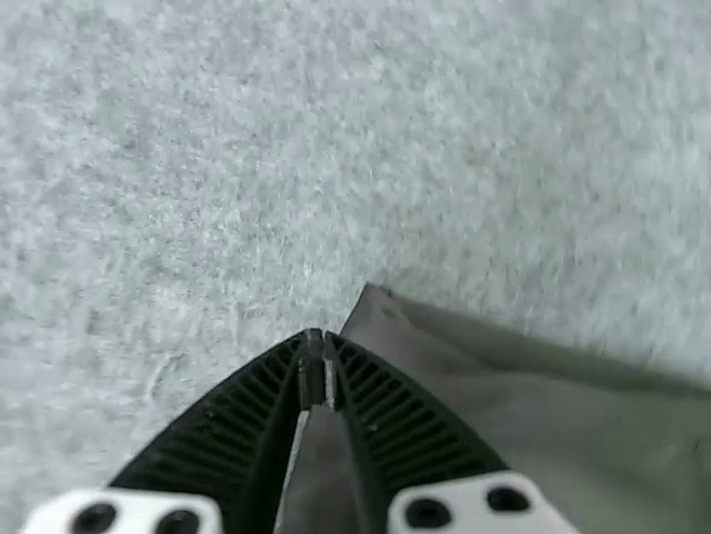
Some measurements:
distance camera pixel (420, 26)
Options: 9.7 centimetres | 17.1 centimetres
17.1 centimetres
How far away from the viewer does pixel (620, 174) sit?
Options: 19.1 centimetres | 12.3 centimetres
19.1 centimetres
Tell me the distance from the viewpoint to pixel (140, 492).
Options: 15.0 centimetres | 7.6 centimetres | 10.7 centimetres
7.6 centimetres
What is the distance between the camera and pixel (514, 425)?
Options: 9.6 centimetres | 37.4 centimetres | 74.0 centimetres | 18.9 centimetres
18.9 centimetres
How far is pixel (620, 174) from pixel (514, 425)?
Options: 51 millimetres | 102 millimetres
102 millimetres
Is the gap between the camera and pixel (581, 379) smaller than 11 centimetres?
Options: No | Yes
No
